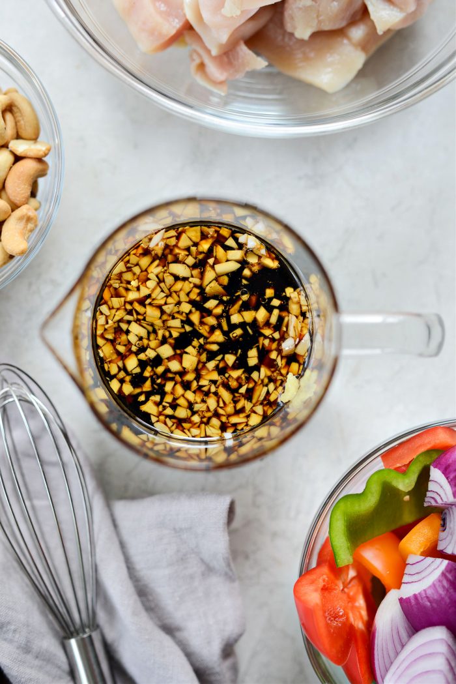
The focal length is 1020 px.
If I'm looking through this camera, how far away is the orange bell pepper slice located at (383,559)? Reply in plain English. Close to 0.356 metres.
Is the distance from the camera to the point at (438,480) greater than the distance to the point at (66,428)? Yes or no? No.
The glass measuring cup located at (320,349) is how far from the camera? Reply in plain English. Approximately 0.379 metres.
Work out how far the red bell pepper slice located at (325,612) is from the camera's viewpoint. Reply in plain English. Roughly 0.349 metres.
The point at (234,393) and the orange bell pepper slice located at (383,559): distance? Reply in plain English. Best guess: 0.078 metres.
